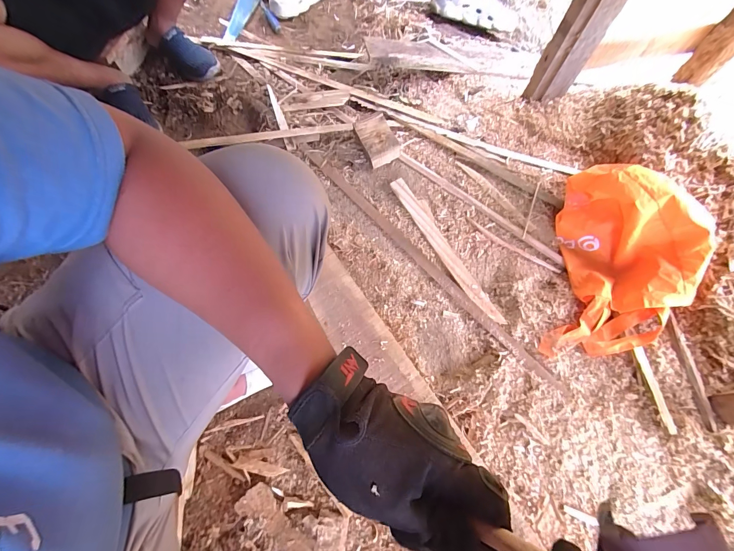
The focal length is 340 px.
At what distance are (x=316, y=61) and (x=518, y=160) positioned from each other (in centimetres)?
66.5

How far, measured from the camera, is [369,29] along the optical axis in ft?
3.552

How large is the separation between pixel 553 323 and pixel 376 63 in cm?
83.7

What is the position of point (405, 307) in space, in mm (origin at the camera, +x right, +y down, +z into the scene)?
(85, 70, 747)

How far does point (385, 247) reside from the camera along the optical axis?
0.799 metres

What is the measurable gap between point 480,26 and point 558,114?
479 mm

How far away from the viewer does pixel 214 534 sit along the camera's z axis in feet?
1.870

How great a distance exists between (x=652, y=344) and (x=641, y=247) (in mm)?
198

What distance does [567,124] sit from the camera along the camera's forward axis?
882 millimetres

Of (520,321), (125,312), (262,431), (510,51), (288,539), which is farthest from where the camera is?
(510,51)

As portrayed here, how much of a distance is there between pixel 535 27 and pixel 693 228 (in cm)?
112.1

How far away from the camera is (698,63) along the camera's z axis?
0.968 metres

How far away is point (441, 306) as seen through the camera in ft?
2.451

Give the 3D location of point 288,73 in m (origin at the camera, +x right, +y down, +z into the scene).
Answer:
(-0.237, -0.607, 1.026)

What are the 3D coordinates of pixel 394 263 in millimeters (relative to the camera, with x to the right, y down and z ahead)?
(64, -27, 779)

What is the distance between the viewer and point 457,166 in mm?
890

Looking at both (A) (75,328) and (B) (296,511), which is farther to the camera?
(B) (296,511)

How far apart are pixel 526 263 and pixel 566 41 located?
0.531m

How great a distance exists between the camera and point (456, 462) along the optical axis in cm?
20.7

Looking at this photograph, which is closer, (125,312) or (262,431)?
(125,312)

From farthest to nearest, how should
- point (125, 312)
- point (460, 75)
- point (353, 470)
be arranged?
point (460, 75) > point (125, 312) > point (353, 470)

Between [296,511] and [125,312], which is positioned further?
[296,511]

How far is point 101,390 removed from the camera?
0.330 meters
